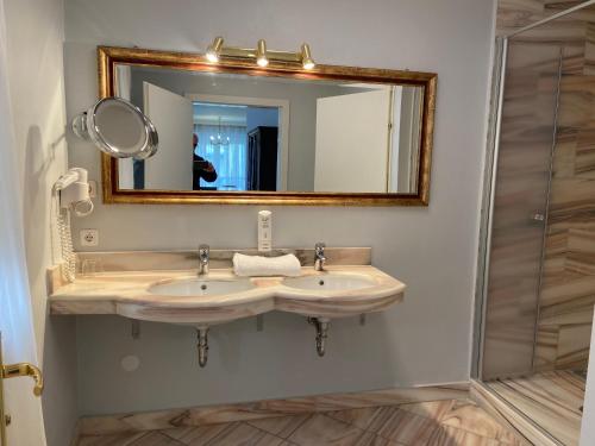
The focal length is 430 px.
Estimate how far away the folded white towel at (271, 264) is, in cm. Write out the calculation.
Edge pixels: (232, 264), (301, 266)
Real size ≈ 31.6 cm
Size in the image = √((301 − 232)² + (266 − 264)²) = 69 px
Distance from the camera = focal length × real size / size in the image = 430 × 31.6 / 69 = 196.9 cm
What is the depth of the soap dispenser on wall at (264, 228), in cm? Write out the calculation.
Edge pixels: (264, 209), (264, 252)
Real size ≈ 20.8 cm
Size in the image = 252 − 209 = 43 px
Distance from the camera = focal length × real size / size in the image = 430 × 20.8 / 43 = 208.0 cm
